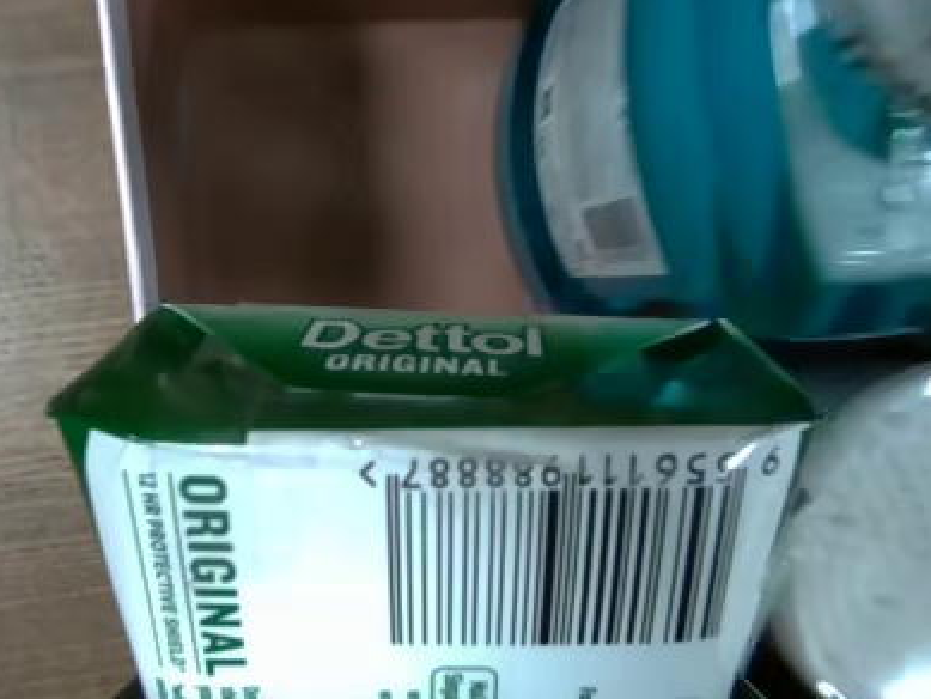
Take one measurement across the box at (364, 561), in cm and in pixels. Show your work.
True size ≈ 4.9 cm
Edge pixels: (106, 557), (766, 569)
Apparent size = sqrt((766 - 106)^2 + (569 - 557)^2) = 660 px
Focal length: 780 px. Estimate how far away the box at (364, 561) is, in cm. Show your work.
Distance from the camera = focal length * true size / apparent size = 780 * 4.9 / 660 = 5.8 cm
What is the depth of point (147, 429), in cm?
5.3
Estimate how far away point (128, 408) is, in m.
0.06
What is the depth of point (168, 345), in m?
0.07
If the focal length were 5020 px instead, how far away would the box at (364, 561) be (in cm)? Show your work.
Distance from the camera = focal length * true size / apparent size = 5020 * 4.9 / 660 = 37.3 cm
